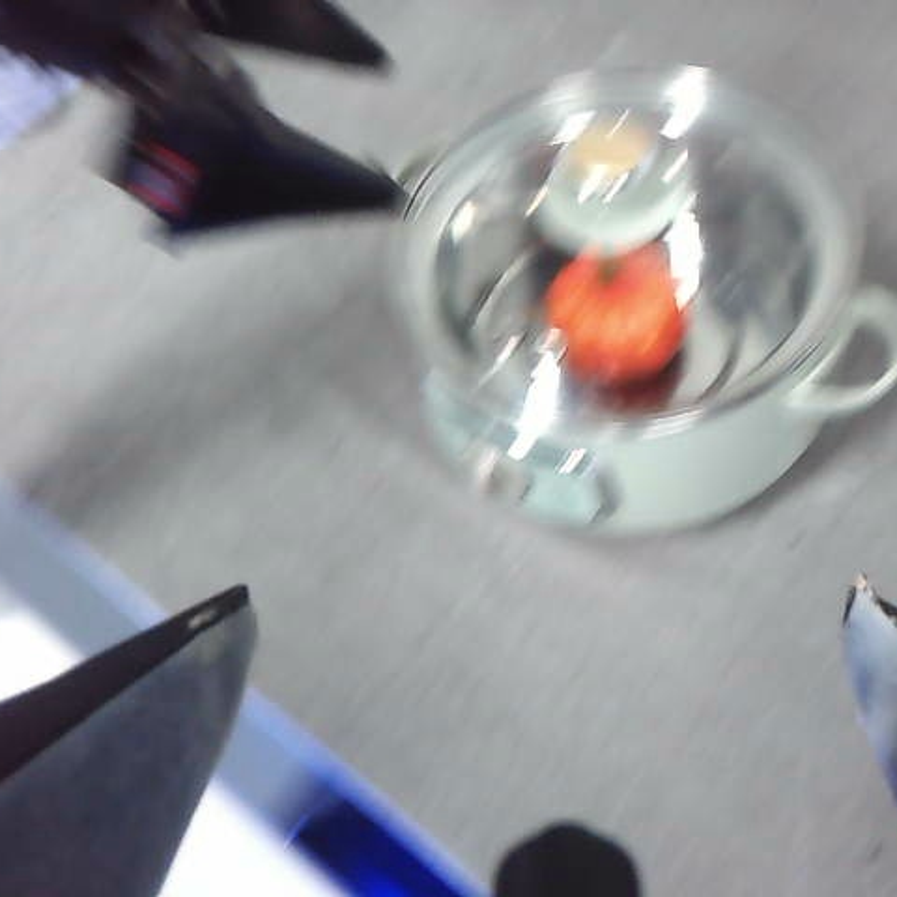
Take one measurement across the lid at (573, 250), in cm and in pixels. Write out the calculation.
Actual size: about 24.0 cm
Edges: (405, 260), (857, 235)
Apparent size = sqrt((857 - 405)^2 + (260 - 235)^2) = 453 px
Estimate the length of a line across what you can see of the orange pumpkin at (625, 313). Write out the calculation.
Actual size: about 6.6 cm
Edges: (560, 330), (676, 301)
Apparent size = sqrt((676 - 560)^2 + (330 - 301)^2) = 120 px
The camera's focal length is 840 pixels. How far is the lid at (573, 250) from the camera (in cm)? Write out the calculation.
Depth = focal length * actual size / apparent size = 840 * 24.0 / 453 = 44.5 cm
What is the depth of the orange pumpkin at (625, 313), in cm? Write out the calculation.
Depth = focal length * actual size / apparent size = 840 * 6.6 / 120 = 46.2 cm
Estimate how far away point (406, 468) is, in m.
0.546
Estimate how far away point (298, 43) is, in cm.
35.5
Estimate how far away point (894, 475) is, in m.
0.502
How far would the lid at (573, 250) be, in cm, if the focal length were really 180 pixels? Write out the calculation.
Depth = focal length * actual size / apparent size = 180 * 24.0 / 453 = 9.5 cm
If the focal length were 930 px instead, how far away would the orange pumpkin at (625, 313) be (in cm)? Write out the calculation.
Depth = focal length * actual size / apparent size = 930 * 6.6 / 120 = 51.1 cm
